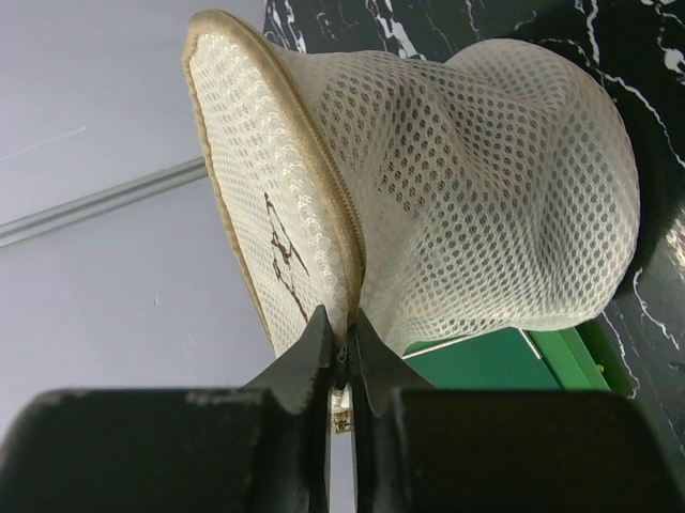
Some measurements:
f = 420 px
- Say the depth of point (x=434, y=134).
- 14.3 cm
- Point (x=188, y=265) — depth?
- 75.0 cm
- distance point (x=314, y=31) and point (x=434, y=134)
- 30.1 cm
- Answer this for the image: point (x=314, y=31) closer to the camera than point (x=185, y=343)?
- yes
